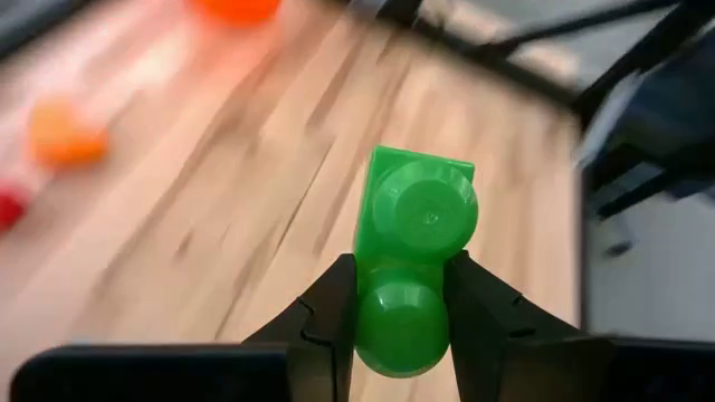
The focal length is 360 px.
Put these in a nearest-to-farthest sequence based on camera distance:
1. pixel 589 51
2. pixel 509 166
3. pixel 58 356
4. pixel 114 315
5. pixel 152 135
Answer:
pixel 58 356, pixel 114 315, pixel 152 135, pixel 509 166, pixel 589 51

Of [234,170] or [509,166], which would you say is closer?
[234,170]

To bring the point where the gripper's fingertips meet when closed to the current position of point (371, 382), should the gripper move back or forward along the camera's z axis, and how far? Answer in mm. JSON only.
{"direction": "forward", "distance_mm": 234}

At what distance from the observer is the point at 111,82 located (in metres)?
0.42

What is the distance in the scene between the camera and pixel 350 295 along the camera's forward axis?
79mm

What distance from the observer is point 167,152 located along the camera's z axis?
0.40 metres

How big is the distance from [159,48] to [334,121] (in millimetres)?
246

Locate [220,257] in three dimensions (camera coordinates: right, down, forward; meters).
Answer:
(-0.140, 0.053, 0.361)

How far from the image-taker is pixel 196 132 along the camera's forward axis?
0.42 metres

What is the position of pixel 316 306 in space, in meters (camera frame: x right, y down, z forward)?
(-0.009, 0.020, 0.072)

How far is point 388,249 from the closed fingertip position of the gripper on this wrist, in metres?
0.02

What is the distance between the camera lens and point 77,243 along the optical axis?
33.1cm

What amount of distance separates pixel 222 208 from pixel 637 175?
0.74m

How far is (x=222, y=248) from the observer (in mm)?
366

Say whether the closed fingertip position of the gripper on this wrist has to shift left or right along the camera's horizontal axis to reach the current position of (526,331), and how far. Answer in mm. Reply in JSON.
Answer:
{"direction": "right", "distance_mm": 18}

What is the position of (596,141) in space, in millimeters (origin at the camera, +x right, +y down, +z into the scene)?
(384, -103, 584)

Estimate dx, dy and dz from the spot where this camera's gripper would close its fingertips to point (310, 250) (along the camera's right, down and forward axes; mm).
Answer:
(-65, 31, 281)

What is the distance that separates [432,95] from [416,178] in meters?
0.52

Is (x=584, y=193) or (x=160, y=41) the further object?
(x=584, y=193)

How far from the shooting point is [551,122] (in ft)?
2.05

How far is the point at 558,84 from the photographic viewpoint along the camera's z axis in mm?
653

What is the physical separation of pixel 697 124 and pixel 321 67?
699 millimetres

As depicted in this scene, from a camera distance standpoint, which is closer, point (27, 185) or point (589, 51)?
point (27, 185)

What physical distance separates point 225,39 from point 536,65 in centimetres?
53.9

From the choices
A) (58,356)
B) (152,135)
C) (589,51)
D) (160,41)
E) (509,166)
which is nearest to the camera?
(58,356)

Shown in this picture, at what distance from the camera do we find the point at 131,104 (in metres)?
0.42

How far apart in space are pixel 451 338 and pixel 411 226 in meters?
0.03
